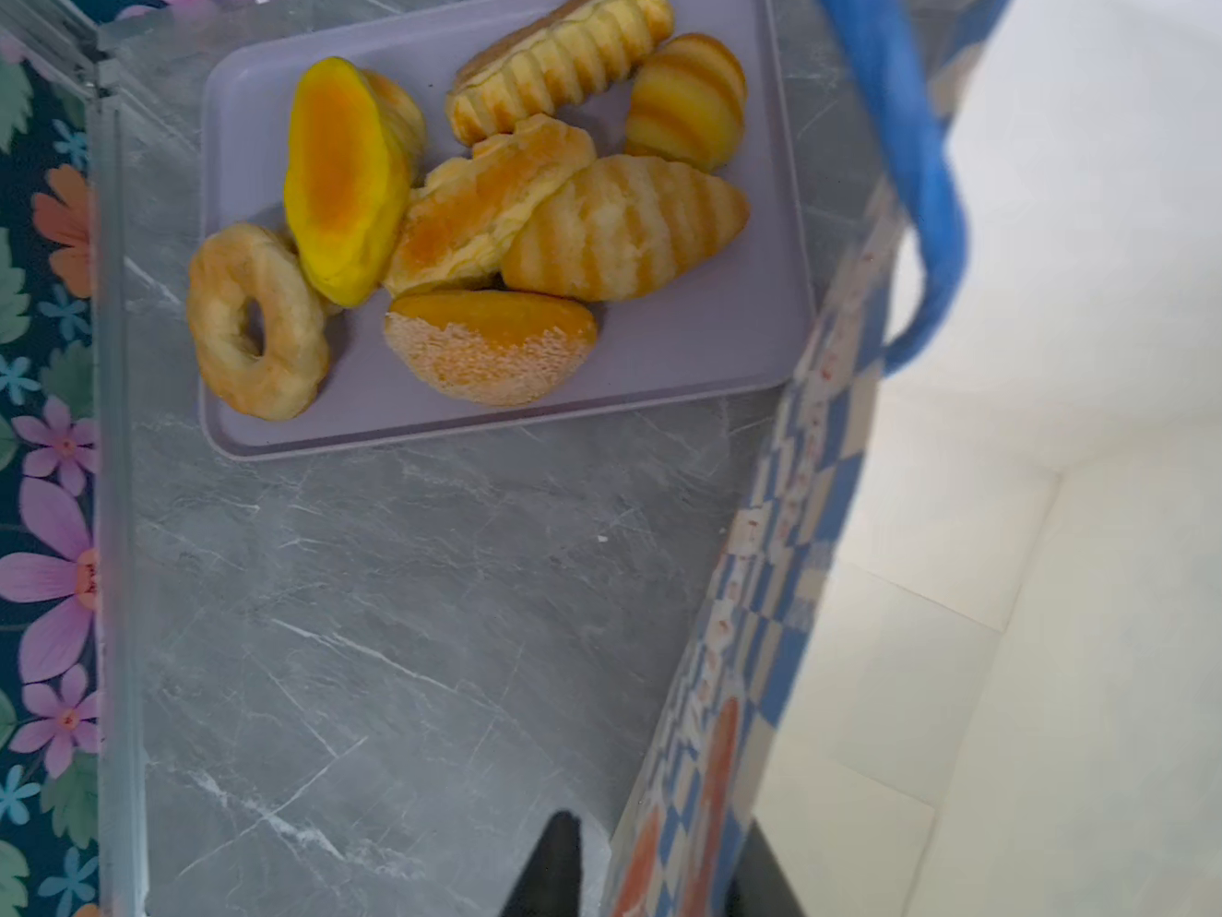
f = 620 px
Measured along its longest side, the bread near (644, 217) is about 4.7 in.
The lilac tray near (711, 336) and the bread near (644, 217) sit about 3.2 in from each other.
